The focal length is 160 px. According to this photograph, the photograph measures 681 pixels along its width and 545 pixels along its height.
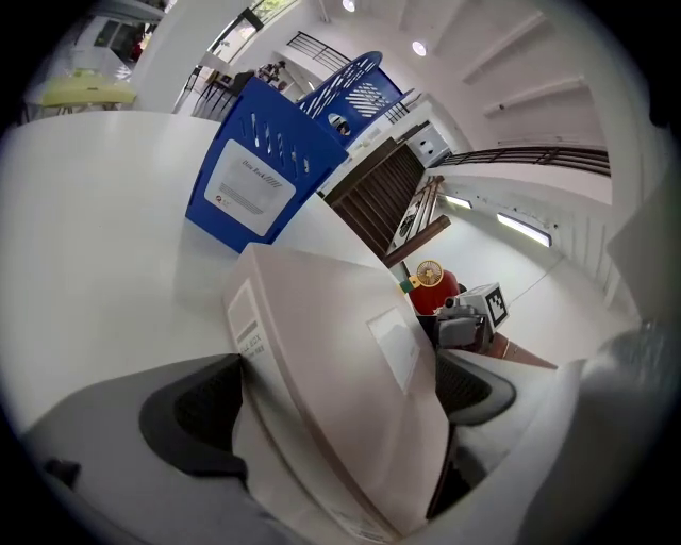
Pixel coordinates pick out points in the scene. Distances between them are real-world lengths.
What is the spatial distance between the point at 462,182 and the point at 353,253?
4.002 meters

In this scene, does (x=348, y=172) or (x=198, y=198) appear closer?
(x=198, y=198)

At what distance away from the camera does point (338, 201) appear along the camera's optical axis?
90.67 inches

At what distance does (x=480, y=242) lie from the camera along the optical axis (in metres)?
2.780

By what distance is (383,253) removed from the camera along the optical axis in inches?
103.89

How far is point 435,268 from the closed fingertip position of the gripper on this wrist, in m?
0.397

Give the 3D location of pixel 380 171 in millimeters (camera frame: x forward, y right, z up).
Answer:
(3142, 855, 2247)

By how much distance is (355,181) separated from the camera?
6.602 feet

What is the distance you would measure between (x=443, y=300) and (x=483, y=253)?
2304 millimetres

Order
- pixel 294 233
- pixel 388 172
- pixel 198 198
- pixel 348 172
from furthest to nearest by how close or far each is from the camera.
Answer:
1. pixel 388 172
2. pixel 348 172
3. pixel 294 233
4. pixel 198 198

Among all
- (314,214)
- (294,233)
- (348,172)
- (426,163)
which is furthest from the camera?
(426,163)

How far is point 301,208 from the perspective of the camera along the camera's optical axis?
33.5 centimetres

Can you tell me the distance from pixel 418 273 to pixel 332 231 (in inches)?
10.35

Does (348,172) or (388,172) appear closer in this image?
(348,172)

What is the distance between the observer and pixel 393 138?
1.660m

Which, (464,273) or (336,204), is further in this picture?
(464,273)

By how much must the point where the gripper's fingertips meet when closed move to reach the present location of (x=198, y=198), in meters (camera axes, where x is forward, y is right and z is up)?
(0.006, -0.146, 0.126)

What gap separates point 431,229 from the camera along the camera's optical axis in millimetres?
2226

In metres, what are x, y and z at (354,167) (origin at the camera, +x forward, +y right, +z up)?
(1.901, 0.177, 1.410)

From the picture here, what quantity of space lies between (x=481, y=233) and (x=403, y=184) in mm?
2188

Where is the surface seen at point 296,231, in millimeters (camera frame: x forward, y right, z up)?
(267, -78, 73)

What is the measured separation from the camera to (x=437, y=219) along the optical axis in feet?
7.214

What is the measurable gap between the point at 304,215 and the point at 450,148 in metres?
7.738

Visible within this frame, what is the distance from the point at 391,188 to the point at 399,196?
0.938 feet

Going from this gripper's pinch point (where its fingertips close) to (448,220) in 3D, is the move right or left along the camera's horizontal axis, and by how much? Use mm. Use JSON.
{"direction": "right", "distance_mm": 1610}

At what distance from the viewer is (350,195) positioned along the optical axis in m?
2.497
